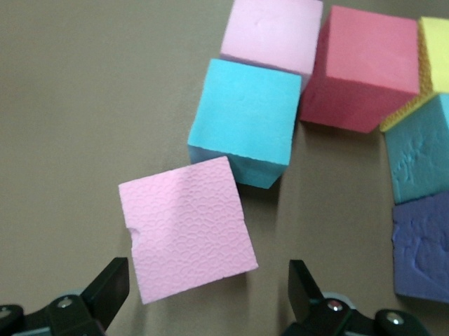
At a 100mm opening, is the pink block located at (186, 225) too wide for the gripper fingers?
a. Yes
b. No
b. No
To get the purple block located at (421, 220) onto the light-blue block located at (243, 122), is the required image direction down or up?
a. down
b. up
b. up
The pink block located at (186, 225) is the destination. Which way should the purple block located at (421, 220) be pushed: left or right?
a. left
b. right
a. left
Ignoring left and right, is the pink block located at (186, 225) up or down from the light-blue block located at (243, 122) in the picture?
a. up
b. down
b. down
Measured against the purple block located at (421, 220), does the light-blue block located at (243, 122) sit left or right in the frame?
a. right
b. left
b. left
